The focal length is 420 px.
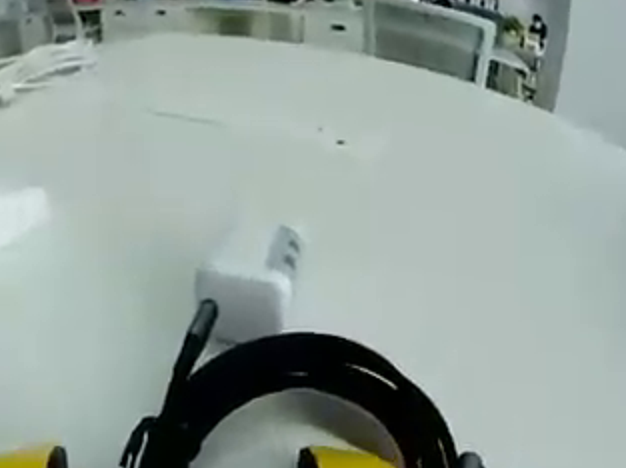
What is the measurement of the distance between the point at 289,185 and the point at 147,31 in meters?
2.81

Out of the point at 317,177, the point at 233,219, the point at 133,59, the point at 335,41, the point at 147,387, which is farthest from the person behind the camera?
the point at 335,41

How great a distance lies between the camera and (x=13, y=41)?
10.631 ft

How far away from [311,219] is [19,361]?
183 mm

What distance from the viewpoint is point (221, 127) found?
378 mm

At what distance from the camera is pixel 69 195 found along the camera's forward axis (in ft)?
0.82

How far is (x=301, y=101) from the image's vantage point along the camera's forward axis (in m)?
0.48

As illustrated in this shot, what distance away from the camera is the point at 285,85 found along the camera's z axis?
0.54 m

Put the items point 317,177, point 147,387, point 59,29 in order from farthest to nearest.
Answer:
point 59,29 → point 317,177 → point 147,387

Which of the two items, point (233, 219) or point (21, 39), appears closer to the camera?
point (233, 219)

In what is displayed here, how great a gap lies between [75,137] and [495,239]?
360mm

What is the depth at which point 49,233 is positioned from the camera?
213 millimetres

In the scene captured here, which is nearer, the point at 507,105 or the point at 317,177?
the point at 317,177

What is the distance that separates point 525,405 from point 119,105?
1.488 ft

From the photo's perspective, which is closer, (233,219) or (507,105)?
(233,219)

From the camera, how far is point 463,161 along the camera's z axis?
0.40m

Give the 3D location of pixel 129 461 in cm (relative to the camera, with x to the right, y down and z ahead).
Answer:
(-5.7, 7.7, 11.7)

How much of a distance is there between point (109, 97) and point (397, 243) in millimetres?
381

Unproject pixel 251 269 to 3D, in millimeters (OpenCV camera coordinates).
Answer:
(-22, 12, 149)

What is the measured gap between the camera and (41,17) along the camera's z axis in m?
2.78

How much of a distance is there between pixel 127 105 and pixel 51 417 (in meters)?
0.38

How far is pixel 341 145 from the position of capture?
14.61 inches

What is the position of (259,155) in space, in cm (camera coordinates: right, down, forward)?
(-4.1, -6.3, 33.2)
